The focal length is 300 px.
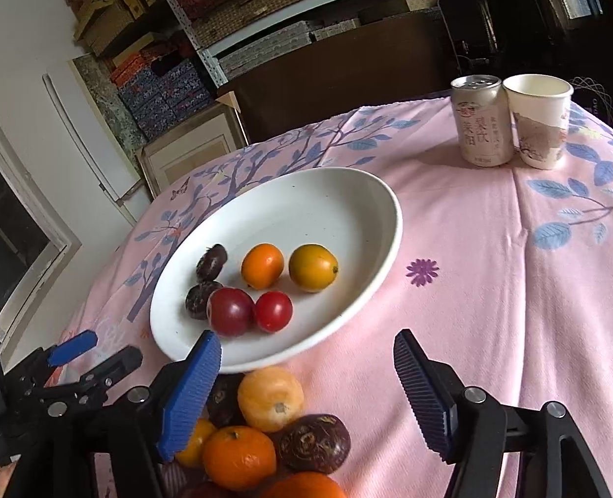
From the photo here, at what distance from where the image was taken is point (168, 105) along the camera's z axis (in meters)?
1.280

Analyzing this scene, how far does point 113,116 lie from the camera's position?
125.1 cm

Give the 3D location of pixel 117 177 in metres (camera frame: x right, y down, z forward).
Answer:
(-0.962, -0.369, 1.299)

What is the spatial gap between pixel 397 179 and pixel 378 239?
110mm

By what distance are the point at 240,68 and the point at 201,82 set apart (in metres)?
0.230

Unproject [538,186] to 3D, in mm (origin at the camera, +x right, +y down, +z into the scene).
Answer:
(215, -60, 217)

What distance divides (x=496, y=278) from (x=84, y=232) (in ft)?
4.942

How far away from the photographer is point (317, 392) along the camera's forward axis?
18.4 centimetres

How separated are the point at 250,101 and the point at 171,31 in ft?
2.730

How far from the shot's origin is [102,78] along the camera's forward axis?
3.788ft

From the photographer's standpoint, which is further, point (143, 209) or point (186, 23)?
point (143, 209)

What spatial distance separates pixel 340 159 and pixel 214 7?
98.0 cm

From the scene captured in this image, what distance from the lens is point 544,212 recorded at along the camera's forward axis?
0.195 m

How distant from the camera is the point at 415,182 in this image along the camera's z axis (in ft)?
0.994

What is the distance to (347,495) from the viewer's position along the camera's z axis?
0.408 feet

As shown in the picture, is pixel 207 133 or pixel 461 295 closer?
pixel 461 295

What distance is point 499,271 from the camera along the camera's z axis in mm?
185

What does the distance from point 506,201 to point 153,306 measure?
0.350 m

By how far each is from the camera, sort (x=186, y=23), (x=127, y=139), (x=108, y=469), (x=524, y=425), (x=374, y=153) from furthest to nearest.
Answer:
(x=127, y=139) > (x=186, y=23) > (x=374, y=153) > (x=108, y=469) > (x=524, y=425)

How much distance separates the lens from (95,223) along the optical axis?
1.190 metres

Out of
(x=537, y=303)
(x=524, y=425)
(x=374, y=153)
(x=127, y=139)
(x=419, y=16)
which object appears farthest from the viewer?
(x=127, y=139)

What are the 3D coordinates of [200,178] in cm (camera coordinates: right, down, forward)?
(-22.3, -14.9, 60.1)

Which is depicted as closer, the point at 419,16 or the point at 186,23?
the point at 419,16
